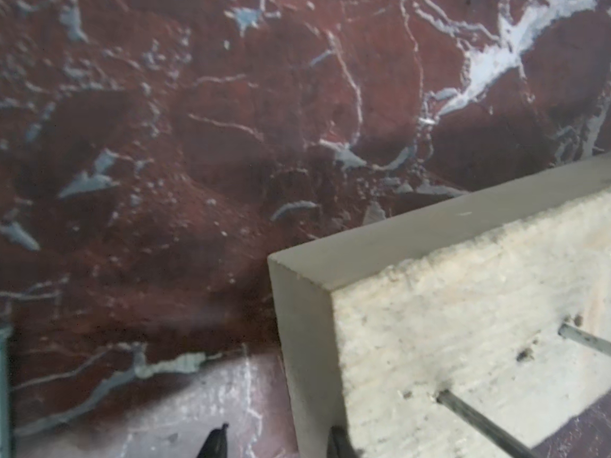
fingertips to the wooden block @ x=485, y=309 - 69 millimeters.
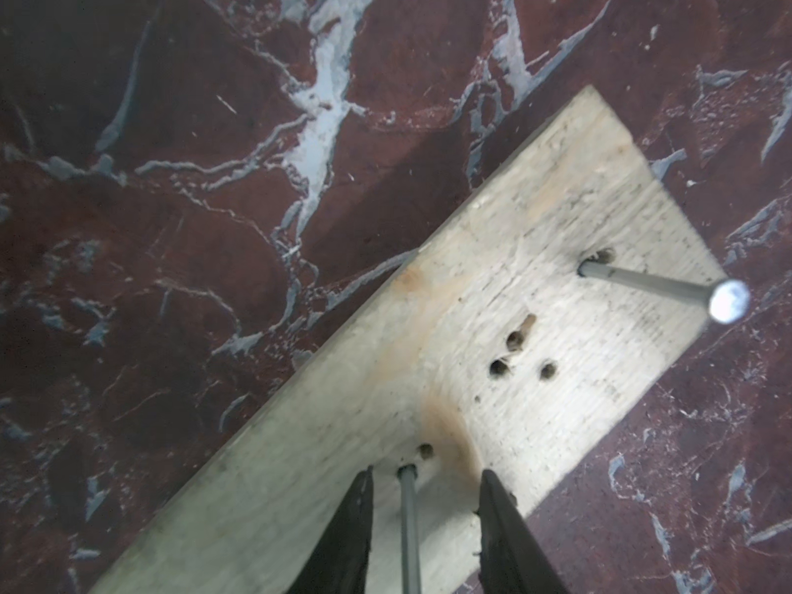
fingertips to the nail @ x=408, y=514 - 8 millimeters.
